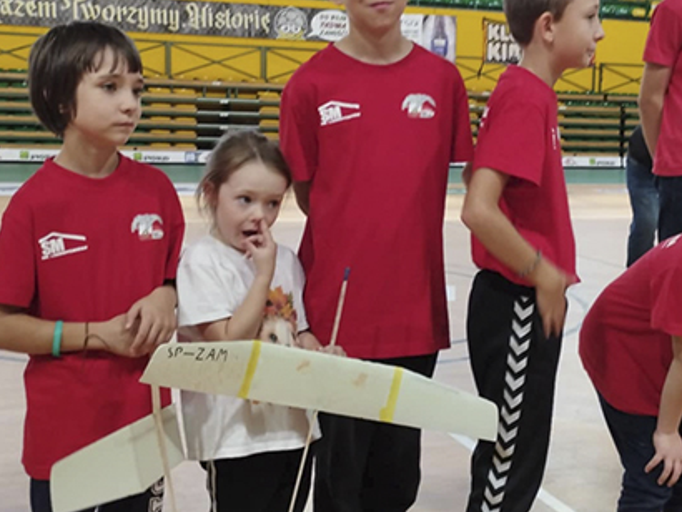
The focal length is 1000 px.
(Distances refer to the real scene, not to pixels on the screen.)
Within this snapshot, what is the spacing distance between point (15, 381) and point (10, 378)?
62 millimetres

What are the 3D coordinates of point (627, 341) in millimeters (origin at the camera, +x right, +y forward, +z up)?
(628, 2138, -188)

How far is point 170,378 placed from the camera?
5.44 ft

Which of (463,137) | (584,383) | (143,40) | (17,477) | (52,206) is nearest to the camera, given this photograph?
(52,206)

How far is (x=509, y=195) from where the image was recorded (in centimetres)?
188

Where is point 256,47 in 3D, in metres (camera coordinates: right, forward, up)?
(-1.12, 13.61, 2.82)

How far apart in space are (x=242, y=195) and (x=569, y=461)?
191 centimetres

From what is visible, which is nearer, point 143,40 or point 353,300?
point 353,300

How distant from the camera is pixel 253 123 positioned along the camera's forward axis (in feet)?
43.4

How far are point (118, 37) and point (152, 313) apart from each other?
19.5 inches

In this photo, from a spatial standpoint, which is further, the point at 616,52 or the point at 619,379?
the point at 616,52

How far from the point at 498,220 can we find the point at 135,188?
65 centimetres

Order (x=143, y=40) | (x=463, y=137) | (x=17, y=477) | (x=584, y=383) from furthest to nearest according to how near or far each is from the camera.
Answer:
(x=143, y=40), (x=584, y=383), (x=17, y=477), (x=463, y=137)

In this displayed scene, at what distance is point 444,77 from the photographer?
2.01m

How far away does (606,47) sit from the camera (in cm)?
1533

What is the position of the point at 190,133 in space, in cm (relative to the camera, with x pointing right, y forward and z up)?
(-199, 1355, 163)

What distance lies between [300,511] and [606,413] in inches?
28.3

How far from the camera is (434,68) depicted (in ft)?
6.55

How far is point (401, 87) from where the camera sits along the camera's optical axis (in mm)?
1946

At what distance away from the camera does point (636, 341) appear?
2127mm

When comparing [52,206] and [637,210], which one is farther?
[637,210]

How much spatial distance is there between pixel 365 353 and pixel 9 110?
11.7 meters

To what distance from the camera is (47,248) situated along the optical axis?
5.69 ft
